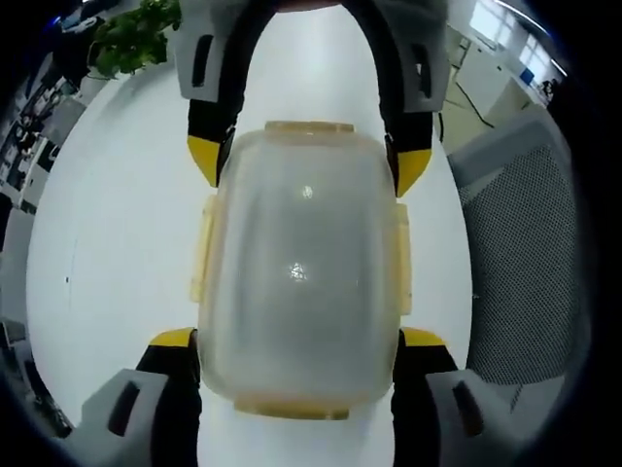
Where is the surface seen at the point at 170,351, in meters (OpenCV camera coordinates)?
(-0.061, 0.053, 0.067)

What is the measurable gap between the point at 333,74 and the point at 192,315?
0.378m

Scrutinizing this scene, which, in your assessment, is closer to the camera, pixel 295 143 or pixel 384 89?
pixel 384 89

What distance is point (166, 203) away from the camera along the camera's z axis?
0.635 ft

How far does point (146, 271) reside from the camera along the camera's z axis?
6.75 inches

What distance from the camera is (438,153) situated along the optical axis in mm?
209

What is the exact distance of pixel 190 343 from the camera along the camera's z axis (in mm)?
79

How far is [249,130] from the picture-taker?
0.218 m

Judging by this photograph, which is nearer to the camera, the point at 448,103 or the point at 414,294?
the point at 414,294

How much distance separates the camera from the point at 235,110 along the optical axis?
0.289 ft

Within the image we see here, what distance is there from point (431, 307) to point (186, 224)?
0.255 metres

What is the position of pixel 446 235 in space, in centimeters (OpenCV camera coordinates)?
(14.7, 0.1, 17.8)

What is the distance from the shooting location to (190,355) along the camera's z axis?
69 mm

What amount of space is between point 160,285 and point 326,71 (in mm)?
379

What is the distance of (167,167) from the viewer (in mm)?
208

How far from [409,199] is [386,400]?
20.0 centimetres

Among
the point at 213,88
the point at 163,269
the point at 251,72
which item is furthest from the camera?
the point at 251,72
